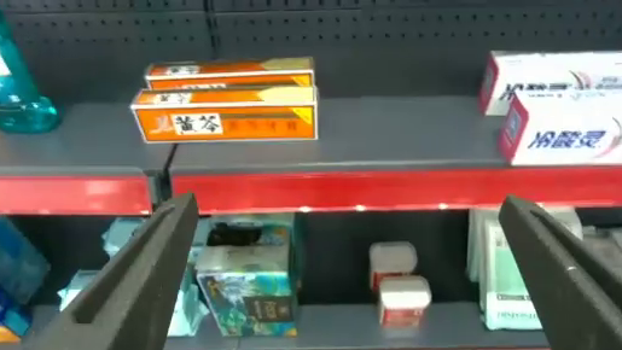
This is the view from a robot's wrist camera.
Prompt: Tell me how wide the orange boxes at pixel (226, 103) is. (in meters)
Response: 0.050m wide.

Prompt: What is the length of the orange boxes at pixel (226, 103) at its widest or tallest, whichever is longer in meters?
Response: That's around 0.184m.

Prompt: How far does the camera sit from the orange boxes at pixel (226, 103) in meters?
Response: Roughly 0.395m from the viewpoint.

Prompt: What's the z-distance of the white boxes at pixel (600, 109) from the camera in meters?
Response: Looks like 0.345m.

